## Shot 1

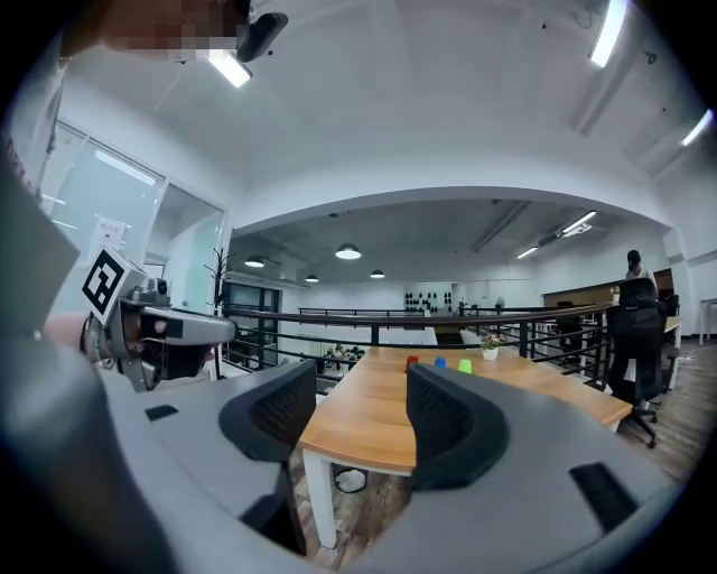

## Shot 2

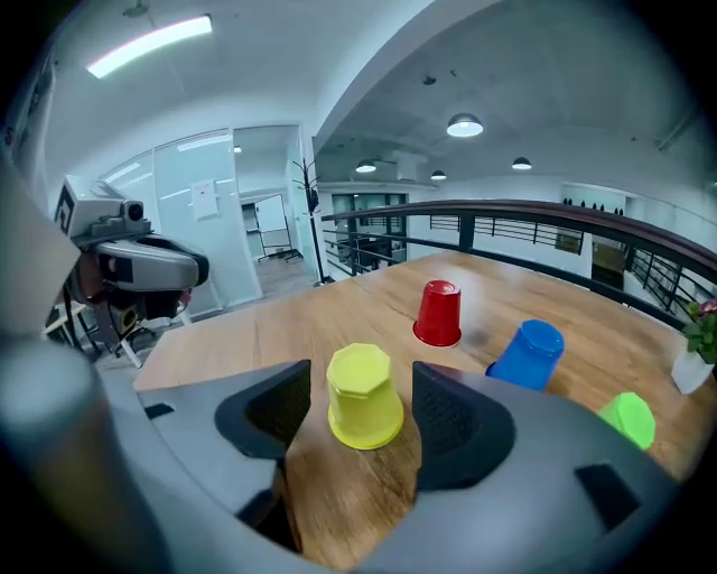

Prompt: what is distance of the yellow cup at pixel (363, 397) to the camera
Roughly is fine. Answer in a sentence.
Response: The image puts the yellow cup at pixel (363, 397) at a depth of 10 cm.

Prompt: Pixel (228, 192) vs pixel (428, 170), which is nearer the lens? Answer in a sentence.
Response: Out of pixel (228, 192) and pixel (428, 170), closest to the camera is pixel (228, 192).

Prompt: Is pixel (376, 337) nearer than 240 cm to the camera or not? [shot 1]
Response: Yes.

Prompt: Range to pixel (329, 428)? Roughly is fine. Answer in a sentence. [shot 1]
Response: Pixel (329, 428) is at a depth of 35 cm.

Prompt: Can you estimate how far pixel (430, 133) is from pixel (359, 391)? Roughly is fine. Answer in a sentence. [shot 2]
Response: The distance separating pixel (359, 391) and pixel (430, 133) is roughly 557 cm.

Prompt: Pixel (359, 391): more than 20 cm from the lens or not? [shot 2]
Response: No.

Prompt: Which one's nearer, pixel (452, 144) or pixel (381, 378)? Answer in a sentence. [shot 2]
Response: Of pixel (452, 144) and pixel (381, 378), nearest the camera position is pixel (381, 378).

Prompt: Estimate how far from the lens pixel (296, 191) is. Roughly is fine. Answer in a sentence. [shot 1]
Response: The image puts pixel (296, 191) at a depth of 182 cm.

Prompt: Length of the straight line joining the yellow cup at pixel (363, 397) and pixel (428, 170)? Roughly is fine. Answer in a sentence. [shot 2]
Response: Measured point to point, the yellow cup at pixel (363, 397) and pixel (428, 170) are 667 cm apart.

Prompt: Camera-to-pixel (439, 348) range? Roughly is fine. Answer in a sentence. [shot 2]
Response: The distance between the camera and pixel (439, 348) comes out to 21 cm.

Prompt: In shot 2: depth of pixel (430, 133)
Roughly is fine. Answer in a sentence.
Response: Along the camera's viewing axis, pixel (430, 133) is 343 cm out.

